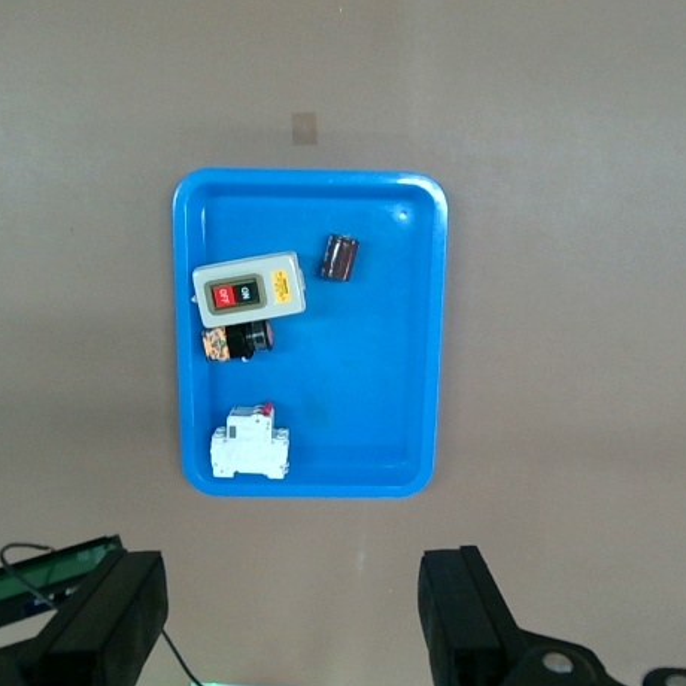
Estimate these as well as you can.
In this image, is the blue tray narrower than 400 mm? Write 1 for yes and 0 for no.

1

